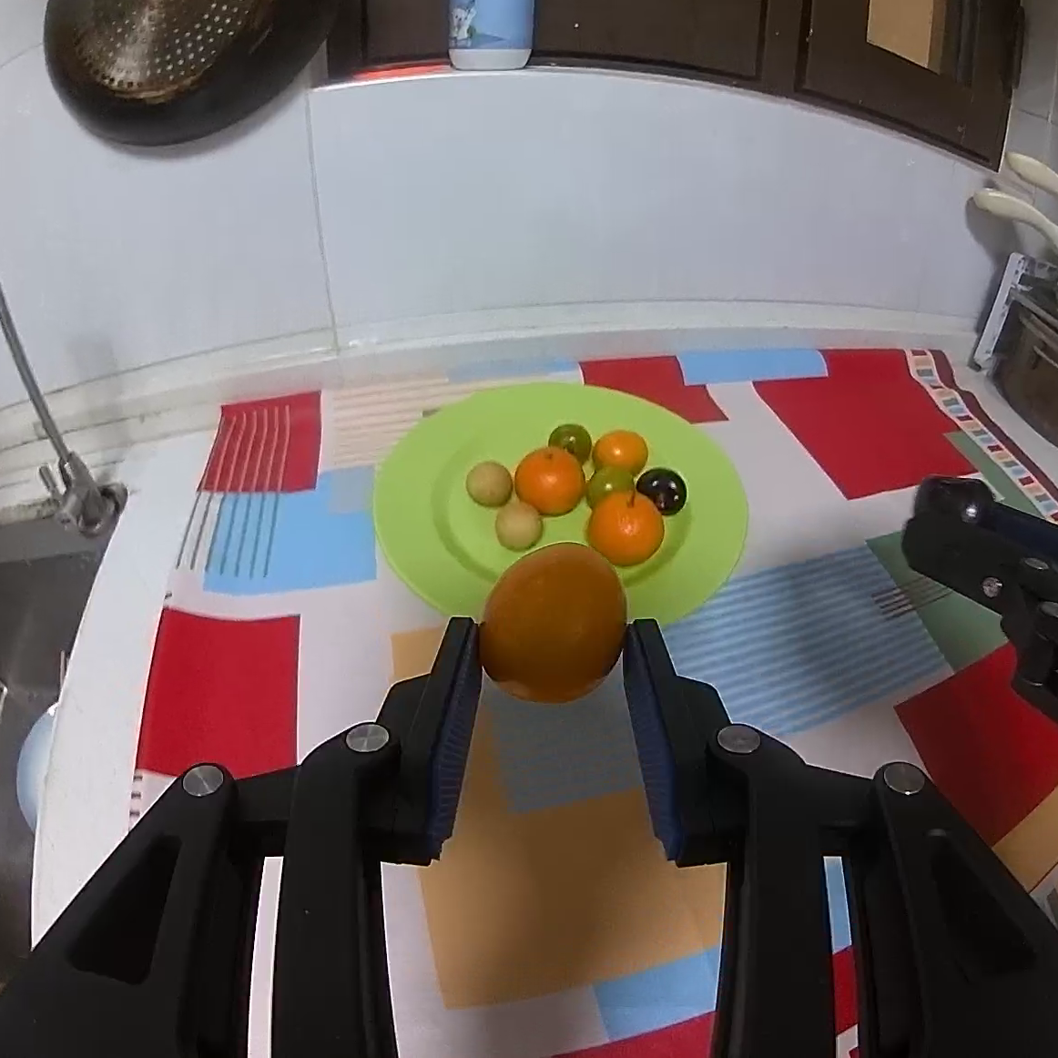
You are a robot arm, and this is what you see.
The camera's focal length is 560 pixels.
**How broad is the orange fruit at (550, 476), in m? Reply in plain English.**
The breadth of the orange fruit at (550, 476) is about 0.039 meters.

**Depth comparison between the soap bottle at (474, 20) and the tap at (85, 504): which is farther? Reply in plain English.**
Of the soap bottle at (474, 20) and the tap at (85, 504), the more distant from the viewpoint is the tap.

**depth from camera for the orange fruit at (550, 476)
I need it in m. Reply in plain English.**
The depth of the orange fruit at (550, 476) is 0.311 meters.

